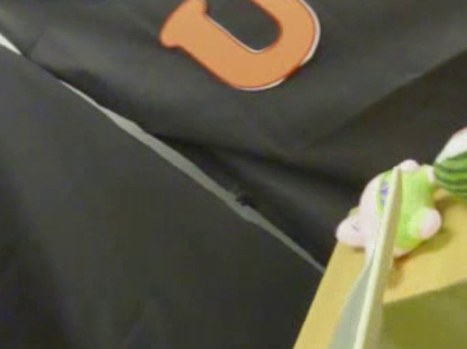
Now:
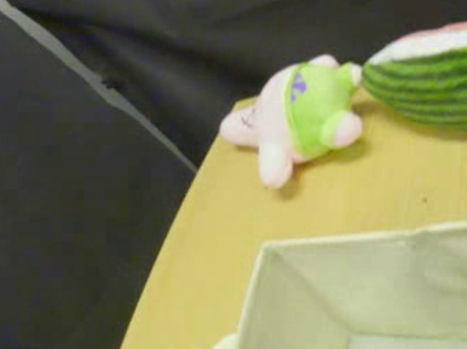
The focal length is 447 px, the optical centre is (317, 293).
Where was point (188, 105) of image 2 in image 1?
[313, 217]
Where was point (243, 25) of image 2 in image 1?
[340, 141]
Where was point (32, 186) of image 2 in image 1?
[185, 289]
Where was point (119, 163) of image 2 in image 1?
[259, 268]
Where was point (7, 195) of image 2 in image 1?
[163, 296]
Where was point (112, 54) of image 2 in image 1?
[241, 175]
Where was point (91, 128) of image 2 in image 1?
[231, 239]
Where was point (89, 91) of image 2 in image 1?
[223, 207]
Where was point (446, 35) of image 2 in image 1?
out of view
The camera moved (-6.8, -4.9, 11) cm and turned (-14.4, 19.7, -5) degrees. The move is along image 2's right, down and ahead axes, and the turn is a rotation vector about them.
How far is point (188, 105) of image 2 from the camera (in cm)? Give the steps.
Same point in image 1: (313, 217)
Lens distortion: too large to triangulate
Depth by eye ≈ 78.2 cm
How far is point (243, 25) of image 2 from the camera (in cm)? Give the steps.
Same point in image 1: (340, 141)
Lens distortion: too large to triangulate
Depth by eye ≈ 58.9 cm
